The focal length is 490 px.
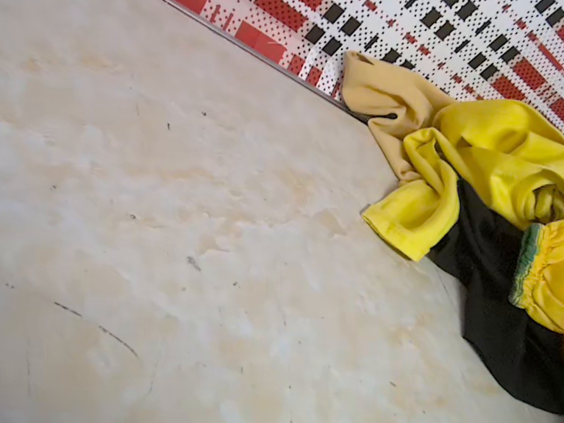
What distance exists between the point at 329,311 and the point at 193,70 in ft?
0.75

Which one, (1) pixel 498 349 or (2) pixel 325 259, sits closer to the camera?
(2) pixel 325 259

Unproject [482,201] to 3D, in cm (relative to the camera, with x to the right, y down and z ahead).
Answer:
(23.6, -1.1, 58.0)

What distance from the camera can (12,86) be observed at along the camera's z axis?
29.9cm

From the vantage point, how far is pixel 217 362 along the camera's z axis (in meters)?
0.28

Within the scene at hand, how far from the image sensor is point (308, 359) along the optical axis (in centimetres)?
33.5

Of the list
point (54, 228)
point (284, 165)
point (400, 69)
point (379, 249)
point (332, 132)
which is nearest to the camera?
point (54, 228)

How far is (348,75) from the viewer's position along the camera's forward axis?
647 mm

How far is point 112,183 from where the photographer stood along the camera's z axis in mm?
308

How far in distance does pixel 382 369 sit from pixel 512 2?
48.3 centimetres

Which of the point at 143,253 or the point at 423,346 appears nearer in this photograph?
the point at 143,253

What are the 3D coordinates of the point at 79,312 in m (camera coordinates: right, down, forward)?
(-0.100, 0.047, 0.247)

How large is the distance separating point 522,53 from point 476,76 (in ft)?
0.21

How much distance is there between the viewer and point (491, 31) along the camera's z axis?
0.65 meters

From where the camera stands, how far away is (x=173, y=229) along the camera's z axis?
0.32 m

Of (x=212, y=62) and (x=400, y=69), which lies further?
(x=400, y=69)

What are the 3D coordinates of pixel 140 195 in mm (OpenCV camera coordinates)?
(-90, -10, 318)

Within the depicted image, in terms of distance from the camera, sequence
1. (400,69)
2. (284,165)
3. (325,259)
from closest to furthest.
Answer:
1. (325,259)
2. (284,165)
3. (400,69)

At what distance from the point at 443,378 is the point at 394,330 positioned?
0.201 feet

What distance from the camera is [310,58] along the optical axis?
0.64m

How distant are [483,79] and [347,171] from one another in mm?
315

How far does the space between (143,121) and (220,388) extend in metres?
0.19

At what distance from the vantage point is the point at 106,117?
33.7 centimetres
